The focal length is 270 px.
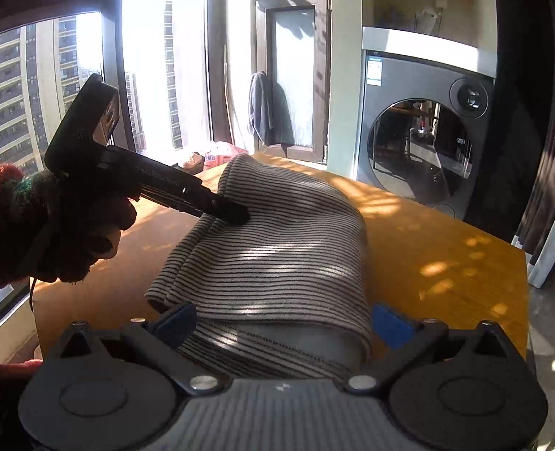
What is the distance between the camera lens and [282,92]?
136.6 centimetres

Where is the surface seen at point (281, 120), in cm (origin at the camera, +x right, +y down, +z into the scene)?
(2.0, -59.5, 145.9)

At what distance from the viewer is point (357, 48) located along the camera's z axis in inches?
40.67

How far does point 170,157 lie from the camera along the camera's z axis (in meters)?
1.433

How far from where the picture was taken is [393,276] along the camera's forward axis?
0.903ft

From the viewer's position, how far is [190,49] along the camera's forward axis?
1262 millimetres

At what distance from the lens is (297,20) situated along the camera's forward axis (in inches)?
43.57

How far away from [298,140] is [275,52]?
20.71 inches

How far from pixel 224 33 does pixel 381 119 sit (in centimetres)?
100.7

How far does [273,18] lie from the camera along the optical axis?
1147 millimetres

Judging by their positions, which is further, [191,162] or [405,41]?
[191,162]

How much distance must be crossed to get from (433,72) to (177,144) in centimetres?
142.9

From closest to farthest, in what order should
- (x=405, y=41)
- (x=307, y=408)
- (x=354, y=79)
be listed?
(x=307, y=408)
(x=405, y=41)
(x=354, y=79)

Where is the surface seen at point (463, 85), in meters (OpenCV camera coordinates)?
(0.797, -0.623, 0.846)

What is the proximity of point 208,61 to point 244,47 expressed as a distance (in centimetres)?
22.3

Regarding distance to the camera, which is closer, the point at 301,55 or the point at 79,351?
the point at 79,351

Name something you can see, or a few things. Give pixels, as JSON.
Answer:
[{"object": "garment", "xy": [280, 247]}, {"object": "sill", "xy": [17, 330]}]

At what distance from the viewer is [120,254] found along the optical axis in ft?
1.031
